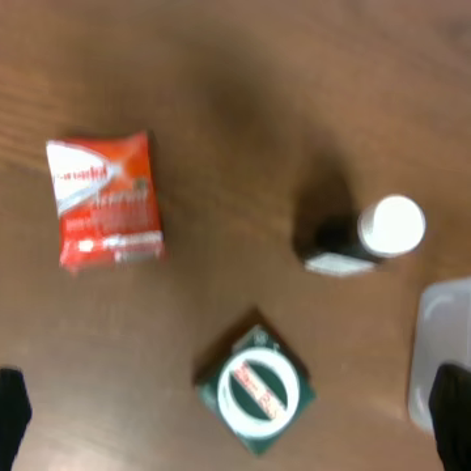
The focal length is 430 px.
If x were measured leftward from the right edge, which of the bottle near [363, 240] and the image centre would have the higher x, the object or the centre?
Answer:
The centre
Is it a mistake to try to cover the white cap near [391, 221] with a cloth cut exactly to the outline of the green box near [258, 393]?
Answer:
No
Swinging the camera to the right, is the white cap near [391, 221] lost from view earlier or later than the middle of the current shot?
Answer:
Later
